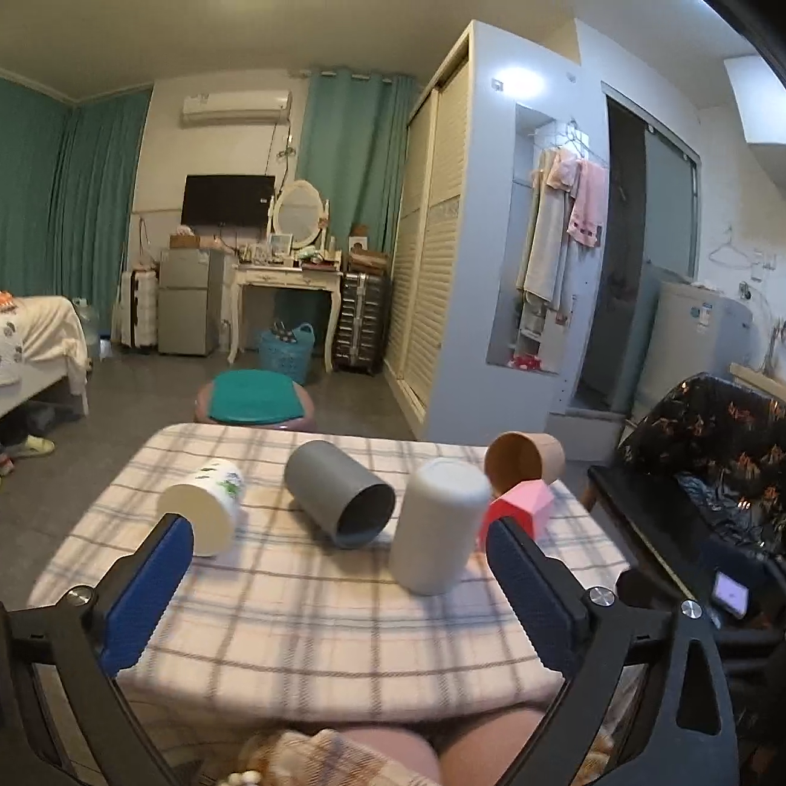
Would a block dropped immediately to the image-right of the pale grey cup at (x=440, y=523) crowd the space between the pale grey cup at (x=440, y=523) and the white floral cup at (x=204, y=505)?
No
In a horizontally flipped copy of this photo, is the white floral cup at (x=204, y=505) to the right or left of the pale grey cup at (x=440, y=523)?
Right
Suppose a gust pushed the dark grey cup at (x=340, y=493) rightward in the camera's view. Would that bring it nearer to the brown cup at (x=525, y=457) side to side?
Yes
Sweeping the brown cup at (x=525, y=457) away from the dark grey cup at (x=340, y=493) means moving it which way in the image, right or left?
Right
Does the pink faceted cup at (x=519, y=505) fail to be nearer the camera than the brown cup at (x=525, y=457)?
No
